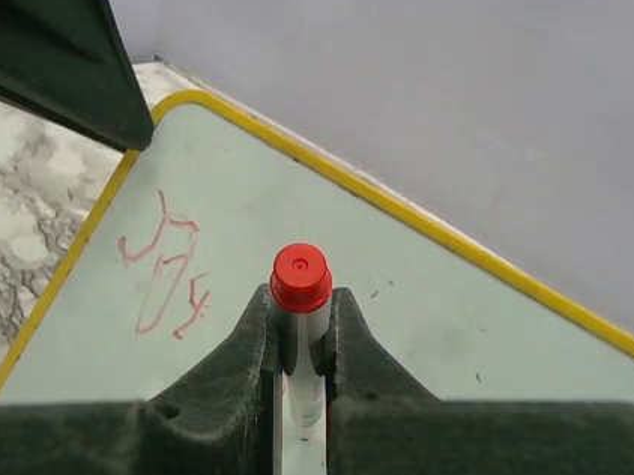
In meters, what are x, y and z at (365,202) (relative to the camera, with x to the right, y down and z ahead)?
(0.018, -0.013, 0.219)

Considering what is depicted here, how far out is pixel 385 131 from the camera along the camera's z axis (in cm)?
68.1

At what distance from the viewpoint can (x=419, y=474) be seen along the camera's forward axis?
0.113 feet

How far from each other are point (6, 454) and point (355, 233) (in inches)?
7.37

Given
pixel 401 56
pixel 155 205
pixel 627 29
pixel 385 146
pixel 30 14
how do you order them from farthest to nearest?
pixel 385 146 → pixel 401 56 → pixel 627 29 → pixel 155 205 → pixel 30 14

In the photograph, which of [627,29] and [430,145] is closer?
[627,29]

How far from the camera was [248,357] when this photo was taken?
0.098 metres

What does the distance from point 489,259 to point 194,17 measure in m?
0.687

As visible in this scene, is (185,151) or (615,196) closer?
(185,151)

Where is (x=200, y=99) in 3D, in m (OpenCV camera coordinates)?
(-0.048, -0.057, 0.244)

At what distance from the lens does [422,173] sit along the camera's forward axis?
0.672 metres

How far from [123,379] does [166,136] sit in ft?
0.328

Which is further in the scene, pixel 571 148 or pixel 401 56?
pixel 401 56

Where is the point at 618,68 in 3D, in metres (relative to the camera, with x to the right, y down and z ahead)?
(0.281, -0.158, 0.534)

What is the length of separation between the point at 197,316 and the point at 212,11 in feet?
2.056

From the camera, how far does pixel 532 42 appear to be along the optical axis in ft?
1.859

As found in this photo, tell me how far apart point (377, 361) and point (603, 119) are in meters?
0.551

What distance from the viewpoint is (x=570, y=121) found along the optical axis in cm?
57.0

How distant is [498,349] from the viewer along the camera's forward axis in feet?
0.650

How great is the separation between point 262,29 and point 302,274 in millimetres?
685

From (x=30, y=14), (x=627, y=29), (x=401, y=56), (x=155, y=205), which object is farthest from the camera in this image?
(x=401, y=56)

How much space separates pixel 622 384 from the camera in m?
0.185

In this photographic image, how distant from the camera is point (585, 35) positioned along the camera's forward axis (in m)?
0.540
